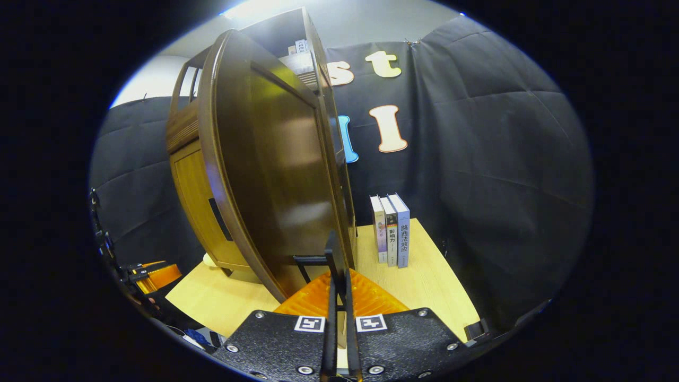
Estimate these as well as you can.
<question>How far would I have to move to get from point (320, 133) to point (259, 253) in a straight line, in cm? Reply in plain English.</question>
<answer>The vector from point (320, 133) to point (259, 253) has a length of 26 cm.</answer>
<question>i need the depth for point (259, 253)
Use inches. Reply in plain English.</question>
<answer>Point (259, 253) lies at roughly 4 in from the camera.</answer>
